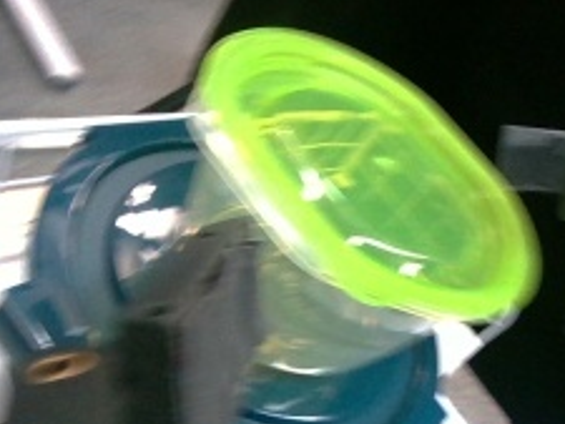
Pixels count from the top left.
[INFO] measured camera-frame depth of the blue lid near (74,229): 16.6 cm.
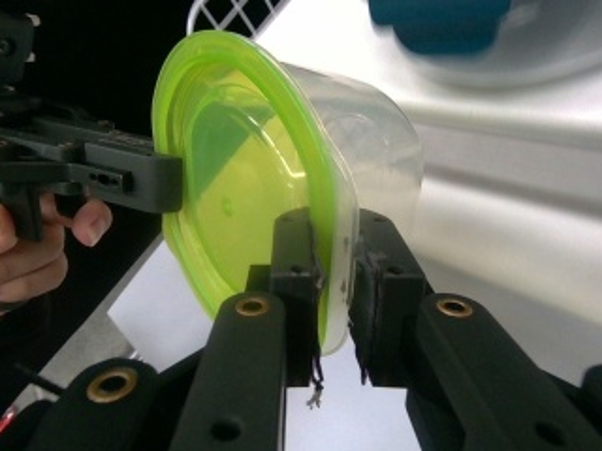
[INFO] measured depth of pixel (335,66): 25.3 cm.
